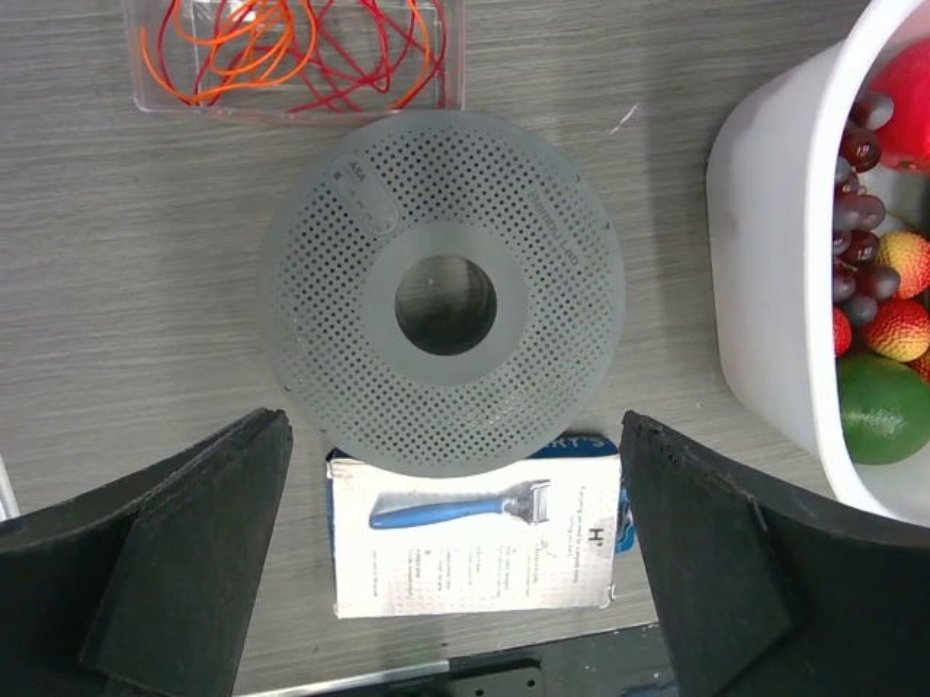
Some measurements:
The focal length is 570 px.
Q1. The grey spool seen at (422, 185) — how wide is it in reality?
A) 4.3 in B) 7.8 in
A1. B

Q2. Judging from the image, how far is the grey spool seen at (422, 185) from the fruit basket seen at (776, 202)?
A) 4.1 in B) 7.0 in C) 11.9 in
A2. B

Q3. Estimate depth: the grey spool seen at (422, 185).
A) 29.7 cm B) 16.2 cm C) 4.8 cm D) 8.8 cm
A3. A

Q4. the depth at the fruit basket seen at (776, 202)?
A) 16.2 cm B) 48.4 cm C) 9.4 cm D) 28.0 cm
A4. D

